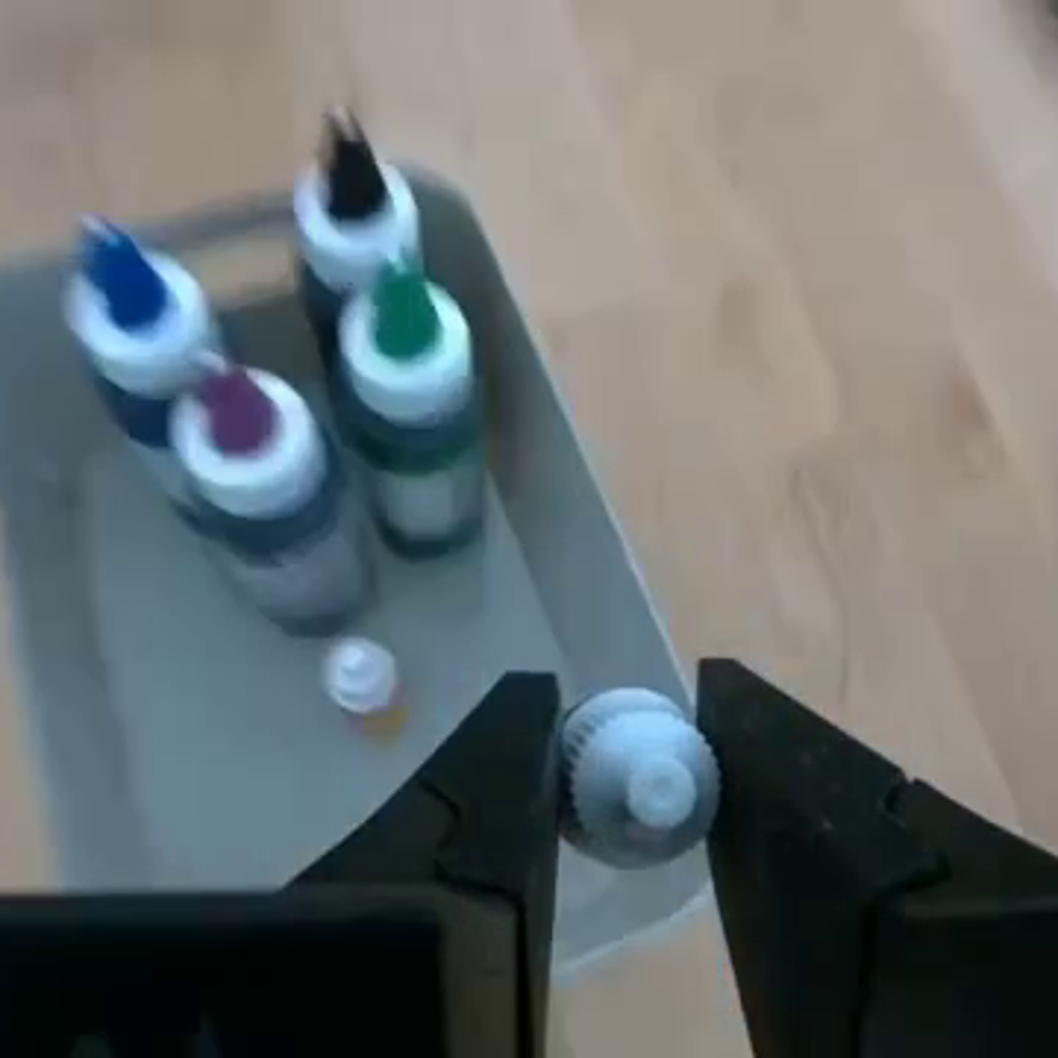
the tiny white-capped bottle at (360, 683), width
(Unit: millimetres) Just about 20 millimetres.
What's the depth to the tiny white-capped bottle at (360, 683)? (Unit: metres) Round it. Looks like 0.25 metres.
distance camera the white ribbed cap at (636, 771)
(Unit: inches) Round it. Around 3 inches.
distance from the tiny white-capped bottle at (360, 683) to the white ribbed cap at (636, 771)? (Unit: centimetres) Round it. Estimated: 18 centimetres.
